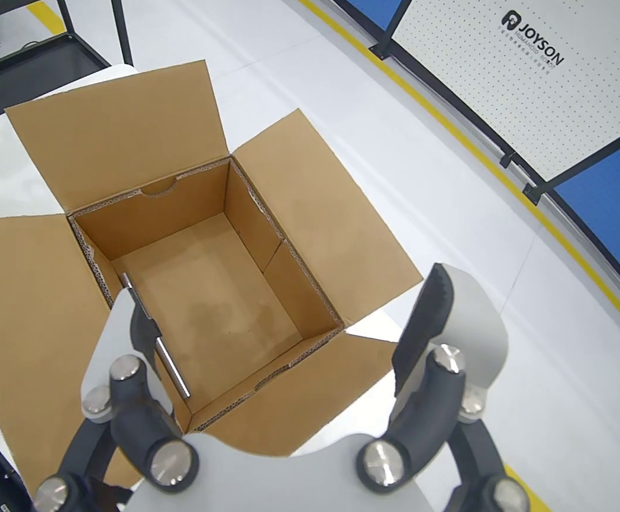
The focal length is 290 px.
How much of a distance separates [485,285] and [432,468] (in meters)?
0.94

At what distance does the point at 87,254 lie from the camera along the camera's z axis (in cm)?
31.1

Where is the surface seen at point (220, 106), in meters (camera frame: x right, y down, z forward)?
(-0.479, -0.757, 1.436)

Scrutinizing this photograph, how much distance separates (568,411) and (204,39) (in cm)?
286.7

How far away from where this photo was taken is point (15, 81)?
746 millimetres

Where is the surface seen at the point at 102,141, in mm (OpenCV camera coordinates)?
(-250, -134, 315)

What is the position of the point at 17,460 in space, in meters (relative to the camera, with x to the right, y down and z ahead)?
(-0.229, 0.161, 0.188)

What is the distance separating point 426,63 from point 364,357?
241.1cm

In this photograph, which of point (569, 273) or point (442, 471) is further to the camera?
point (569, 273)

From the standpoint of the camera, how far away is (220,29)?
5.466ft

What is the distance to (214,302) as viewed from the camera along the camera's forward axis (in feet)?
1.57

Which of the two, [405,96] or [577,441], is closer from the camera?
[577,441]

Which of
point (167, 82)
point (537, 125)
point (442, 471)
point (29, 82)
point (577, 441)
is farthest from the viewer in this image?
point (537, 125)

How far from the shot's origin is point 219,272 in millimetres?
498

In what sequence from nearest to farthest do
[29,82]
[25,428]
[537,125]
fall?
[25,428] → [29,82] → [537,125]

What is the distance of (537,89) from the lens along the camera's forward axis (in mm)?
1743

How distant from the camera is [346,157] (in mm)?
1608

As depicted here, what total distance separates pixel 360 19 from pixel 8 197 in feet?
8.22

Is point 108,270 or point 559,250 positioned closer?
point 108,270

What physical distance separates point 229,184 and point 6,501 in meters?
0.85

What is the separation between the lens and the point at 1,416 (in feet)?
0.64

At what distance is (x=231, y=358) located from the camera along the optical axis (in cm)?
45.7

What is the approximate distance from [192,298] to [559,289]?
221.2 cm
